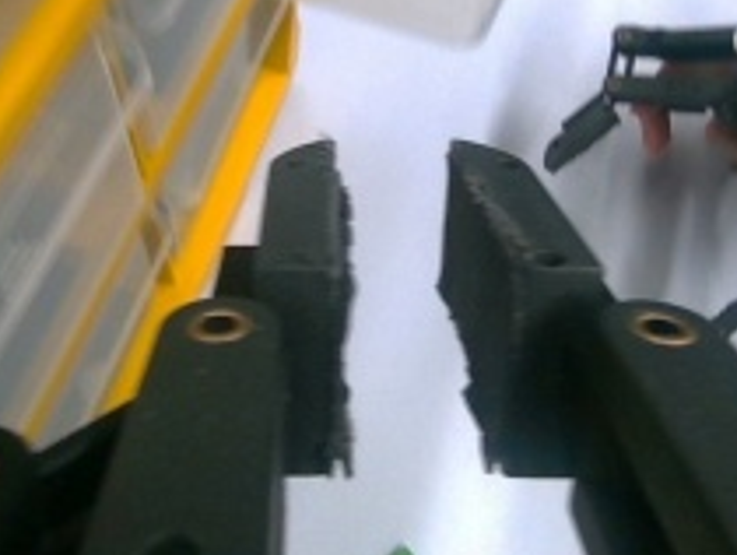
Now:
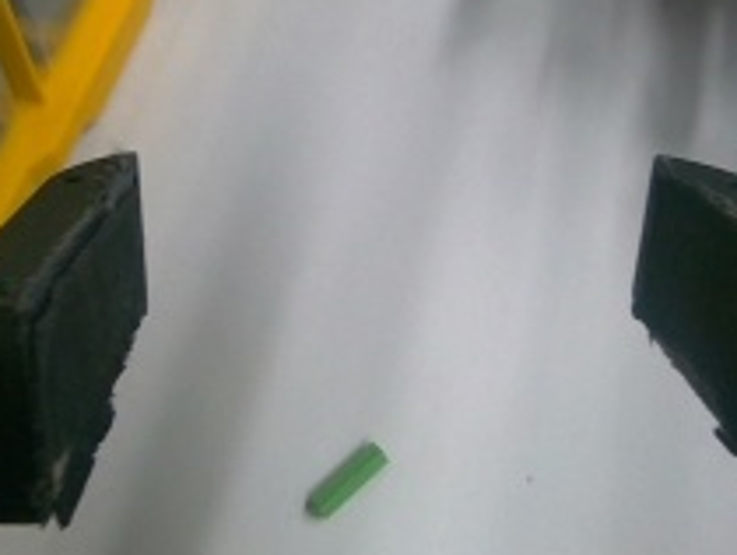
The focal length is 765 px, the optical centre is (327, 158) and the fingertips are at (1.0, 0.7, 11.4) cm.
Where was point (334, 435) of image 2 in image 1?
[378, 536]
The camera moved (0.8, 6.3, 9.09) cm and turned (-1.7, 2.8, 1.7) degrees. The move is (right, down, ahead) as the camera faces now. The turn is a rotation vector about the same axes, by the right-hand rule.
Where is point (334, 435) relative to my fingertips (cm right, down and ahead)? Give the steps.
Match in image 1: (378, 536)
Lens distortion: small
Corrected for the turn = (378, 536) rotated by (1.7, -2.8, -1.7) degrees = (351, 506)
Disparity in y = 506 − 435 = 71 px
Pixels from centre = 506 − 158 = 348 px
Depth = (focal length × move down − pixels from centre × move ahead) / disparity = (765 × 6.3 − 348 × 9.09) / 71 = (4819.5 − 3163.32) / 71 = 1656.18 / 71 = 23.3 cm
Right of the camera = (x − centre x) × depth / focal length = (334 − 327) × 23.3 / 765 = 0.2 cm
Down from the camera = (y − centre y) × depth / focal length = (435 − 158) × 23.3 / 765 = 8.4 cm
From the fingertips = (right, down, depth) − fingertips = (0.2, 8.4, 23.3) − (1.0, 0.7, 11.4) = (-0.8, 7.7, 11.9) cm
Would closing now pinch that exact spot? no
